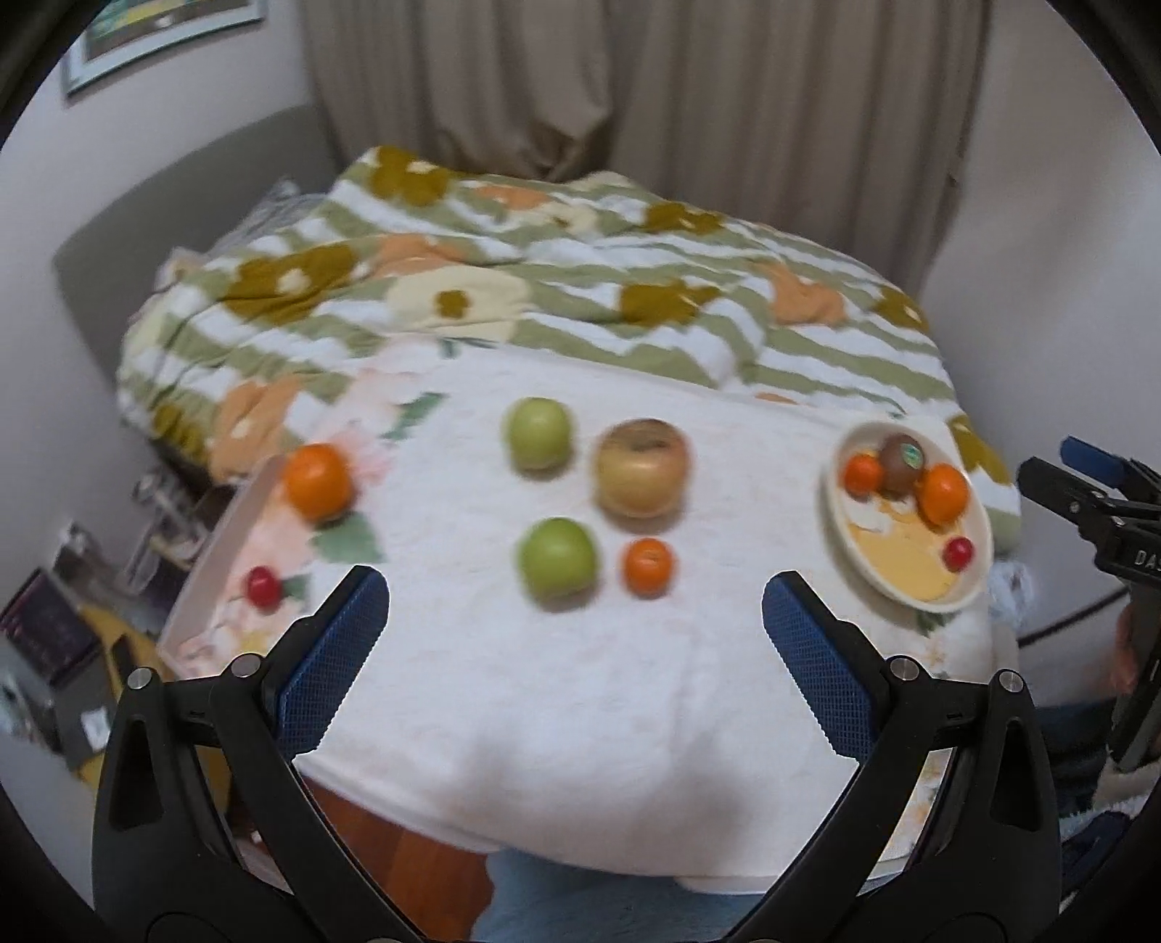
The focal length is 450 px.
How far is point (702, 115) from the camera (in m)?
1.05
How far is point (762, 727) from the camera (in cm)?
22.9
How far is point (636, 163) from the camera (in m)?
1.22
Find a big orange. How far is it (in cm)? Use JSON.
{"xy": [316, 479], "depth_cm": 29.0}
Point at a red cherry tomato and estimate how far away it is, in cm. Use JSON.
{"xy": [263, 587], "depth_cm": 25.2}
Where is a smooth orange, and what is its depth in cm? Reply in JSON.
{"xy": [651, 561], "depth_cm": 27.8}
